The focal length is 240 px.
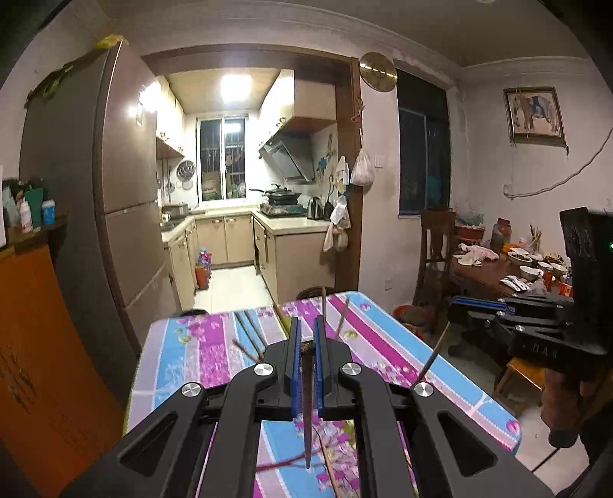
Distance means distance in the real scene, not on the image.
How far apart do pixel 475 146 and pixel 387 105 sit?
1121 millimetres

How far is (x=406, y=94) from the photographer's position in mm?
1544

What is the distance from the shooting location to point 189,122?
2.759 meters

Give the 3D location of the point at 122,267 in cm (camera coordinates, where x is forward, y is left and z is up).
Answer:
(69.0, 68.9, -2.6)

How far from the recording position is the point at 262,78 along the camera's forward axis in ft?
6.326

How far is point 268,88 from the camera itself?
2.233 meters

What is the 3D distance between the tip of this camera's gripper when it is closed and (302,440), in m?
0.356

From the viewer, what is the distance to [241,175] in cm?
346.1

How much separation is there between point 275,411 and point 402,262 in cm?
204.4

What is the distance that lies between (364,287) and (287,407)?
6.031ft

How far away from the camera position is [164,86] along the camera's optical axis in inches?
58.61

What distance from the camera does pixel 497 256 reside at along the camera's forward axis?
1.172m

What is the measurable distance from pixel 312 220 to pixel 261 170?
1.744 m

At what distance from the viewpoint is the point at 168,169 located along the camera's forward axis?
2.847 metres

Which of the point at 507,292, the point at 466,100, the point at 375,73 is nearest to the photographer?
the point at 507,292

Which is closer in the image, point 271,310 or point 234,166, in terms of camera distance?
point 271,310

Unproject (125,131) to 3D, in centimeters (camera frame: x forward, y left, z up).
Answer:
(62.3, 71.9, 51.5)

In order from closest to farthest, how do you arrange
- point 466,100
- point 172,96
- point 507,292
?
point 507,292 → point 466,100 → point 172,96

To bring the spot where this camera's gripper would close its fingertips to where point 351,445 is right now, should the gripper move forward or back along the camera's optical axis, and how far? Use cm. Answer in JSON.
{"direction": "forward", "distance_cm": 19.2}

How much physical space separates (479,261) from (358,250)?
87.4 cm

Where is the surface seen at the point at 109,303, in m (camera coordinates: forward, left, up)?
(0.658, 0.748, -0.164)

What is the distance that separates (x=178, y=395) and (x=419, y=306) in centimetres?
214.2

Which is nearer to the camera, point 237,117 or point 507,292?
point 507,292

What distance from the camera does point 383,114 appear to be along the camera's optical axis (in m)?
1.457

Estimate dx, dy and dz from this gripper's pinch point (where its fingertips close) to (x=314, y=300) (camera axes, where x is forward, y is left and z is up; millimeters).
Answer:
(716, -31, -109)

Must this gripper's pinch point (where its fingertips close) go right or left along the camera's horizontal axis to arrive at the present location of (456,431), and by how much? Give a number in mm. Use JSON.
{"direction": "right", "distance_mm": 46}

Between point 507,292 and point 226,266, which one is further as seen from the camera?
point 226,266
